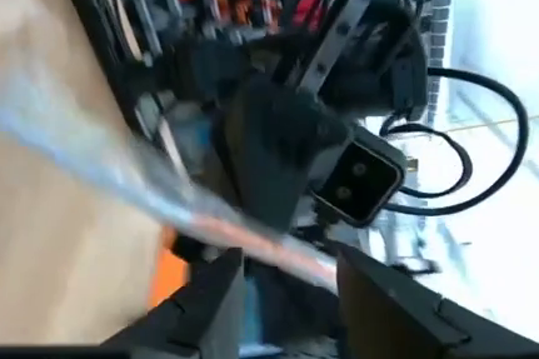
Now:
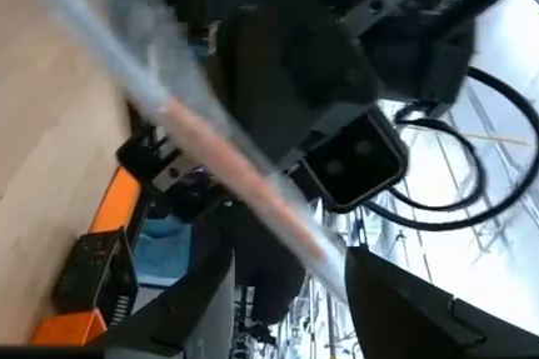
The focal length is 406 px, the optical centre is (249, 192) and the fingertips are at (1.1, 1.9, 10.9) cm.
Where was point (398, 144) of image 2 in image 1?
[388, 155]
